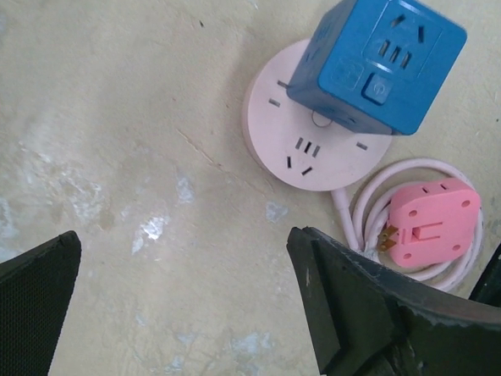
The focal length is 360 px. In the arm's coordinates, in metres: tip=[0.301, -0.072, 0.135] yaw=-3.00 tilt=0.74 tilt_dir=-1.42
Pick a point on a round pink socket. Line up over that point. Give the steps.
Round pink socket: pixel (318, 156)
Where the gripper would land: (199, 191)
Error right in the picture ≈ 0.080 m
Error up in the picture ≈ 0.028 m
Picture right, in the arm's axes = (cos(yaw), sin(yaw)) = (cos(-3.00), sin(-3.00)) = (-0.990, -0.141)
Picture up, in the arm's axes = (-sin(yaw), cos(yaw)) = (0.141, -0.990)
Move = error right × picture right + error up × picture up = 0.080 × (-0.990, -0.141) + 0.028 × (0.141, -0.990) = (-0.075, -0.039) m
New position = tip + move = (0.301, -0.072) + (-0.075, -0.039) = (0.226, -0.111) m
Distance to move = √((-0.075)² + (-0.039)²) = 0.085 m
Lined up before the move (within 0.02 m)? 0.085 ≥ 0.02, so no
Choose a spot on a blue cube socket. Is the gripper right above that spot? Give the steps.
Blue cube socket: pixel (386, 45)
Where the gripper would land: (199, 191)
Error right in the picture ≈ 0.093 m
Error up in the picture ≈ 0.085 m
Picture right, in the arm's axes = (cos(yaw), sin(yaw)) = (cos(-3.00), sin(-3.00)) = (-0.990, -0.141)
Picture up, in the arm's axes = (-sin(yaw), cos(yaw)) = (0.141, -0.990)
Move = error right × picture right + error up × picture up = 0.093 × (-0.990, -0.141) + 0.085 × (0.141, -0.990) = (-0.080, -0.097) m
New position = tip + move = (0.301, -0.072) + (-0.080, -0.097) = (0.221, -0.169) m
Distance to move = √((-0.080)² + (-0.097)²) = 0.126 m
Lined up (within 0.02 m)? 0.126 ≥ 0.02, so no
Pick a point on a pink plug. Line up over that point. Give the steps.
Pink plug: pixel (436, 206)
Where the gripper would land: (199, 191)
Error right in the picture ≈ 0.161 m
Error up in the picture ≈ -0.005 m
Picture right, in the arm's axes = (cos(yaw), sin(yaw)) = (cos(-3.00), sin(-3.00)) = (-0.990, -0.141)
Picture up, in the arm's axes = (-sin(yaw), cos(yaw)) = (0.141, -0.990)
Move = error right × picture right + error up × picture up = 0.161 × (-0.990, -0.141) + (-0.005) × (0.141, -0.990) = (-0.160, -0.018) m
New position = tip + move = (0.301, -0.072) + (-0.160, -0.018) = (0.141, -0.090) m
Distance to move = √((-0.160)² + (-0.018)²) = 0.161 m
Lined up before the move (within 0.02 m)? 0.161 ≥ 0.02, so no
